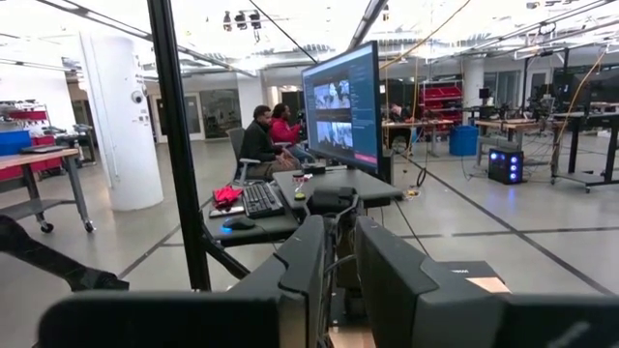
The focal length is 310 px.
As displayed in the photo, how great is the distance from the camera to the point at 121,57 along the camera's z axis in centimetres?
379.4

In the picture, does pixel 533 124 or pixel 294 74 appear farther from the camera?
pixel 294 74

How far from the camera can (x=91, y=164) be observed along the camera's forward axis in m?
6.155

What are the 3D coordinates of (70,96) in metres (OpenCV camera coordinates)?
(-4.137, -1.369, 5.384)

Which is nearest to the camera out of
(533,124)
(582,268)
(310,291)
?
(310,291)

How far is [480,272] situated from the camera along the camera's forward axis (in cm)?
210.1

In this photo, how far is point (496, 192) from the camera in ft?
14.586

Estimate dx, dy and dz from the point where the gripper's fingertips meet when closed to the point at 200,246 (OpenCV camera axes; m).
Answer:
(-0.256, 0.141, 0.599)

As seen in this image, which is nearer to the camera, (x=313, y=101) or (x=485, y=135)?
(x=313, y=101)

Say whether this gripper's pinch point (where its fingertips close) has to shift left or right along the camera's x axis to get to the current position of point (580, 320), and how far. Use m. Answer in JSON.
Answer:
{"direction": "right", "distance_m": 0.020}

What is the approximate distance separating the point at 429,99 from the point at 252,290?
647.9 centimetres

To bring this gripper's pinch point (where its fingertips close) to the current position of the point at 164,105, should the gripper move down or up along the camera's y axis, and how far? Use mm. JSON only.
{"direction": "up", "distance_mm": 160}

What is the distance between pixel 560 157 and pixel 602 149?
818 mm

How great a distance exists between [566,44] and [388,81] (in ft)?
9.992

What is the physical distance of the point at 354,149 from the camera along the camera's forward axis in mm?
1194

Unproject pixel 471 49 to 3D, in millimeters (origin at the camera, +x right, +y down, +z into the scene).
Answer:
(2890, -2243, 5574)

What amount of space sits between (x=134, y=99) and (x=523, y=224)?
4.850m

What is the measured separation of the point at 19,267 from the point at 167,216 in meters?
1.482

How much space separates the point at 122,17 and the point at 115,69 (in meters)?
0.613

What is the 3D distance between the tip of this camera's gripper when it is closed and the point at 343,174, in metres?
1.508

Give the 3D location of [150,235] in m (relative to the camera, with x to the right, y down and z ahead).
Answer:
(-1.797, 0.678, 3.536)

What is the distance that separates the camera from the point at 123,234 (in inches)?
140.55

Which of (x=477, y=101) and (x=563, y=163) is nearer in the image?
(x=563, y=163)

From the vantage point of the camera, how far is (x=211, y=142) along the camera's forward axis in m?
5.914

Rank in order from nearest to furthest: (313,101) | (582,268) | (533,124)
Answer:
(313,101) < (582,268) < (533,124)

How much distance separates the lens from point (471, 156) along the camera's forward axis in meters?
6.383

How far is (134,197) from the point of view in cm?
423.6
